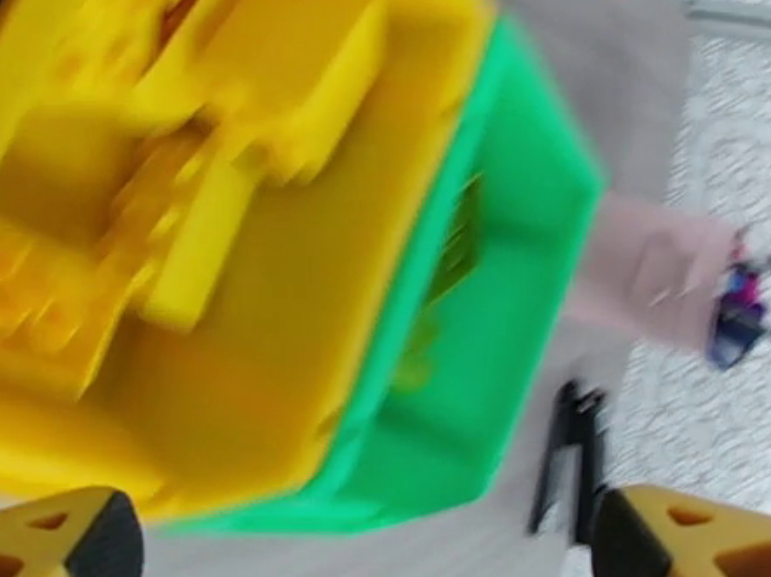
which way from the yellow bin seen at (60, 457) is the gripper in the image, left or right?
A: left
B: right

B

Would a 4.6 in advance along the gripper axis move the fingertips beyond the level of the yellow bin seen at (60, 457)?
A: Yes
B: No

A

